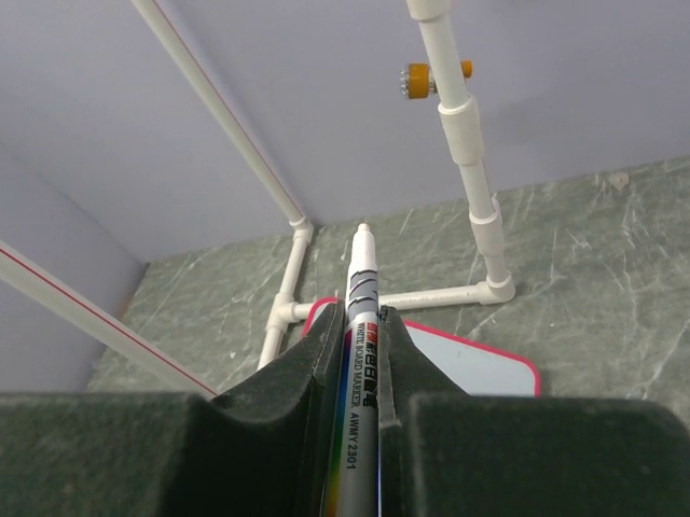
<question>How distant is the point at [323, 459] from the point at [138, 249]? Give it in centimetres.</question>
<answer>about 109.4 centimetres</answer>
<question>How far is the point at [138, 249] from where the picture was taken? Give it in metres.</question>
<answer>about 1.086 metres</answer>
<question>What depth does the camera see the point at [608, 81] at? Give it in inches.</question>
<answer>about 24.0 inches</answer>
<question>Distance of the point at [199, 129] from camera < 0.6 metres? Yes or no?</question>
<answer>no</answer>
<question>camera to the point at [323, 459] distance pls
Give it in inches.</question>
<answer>about 3.7 inches</answer>
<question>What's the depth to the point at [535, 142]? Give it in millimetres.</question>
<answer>about 702 millimetres</answer>
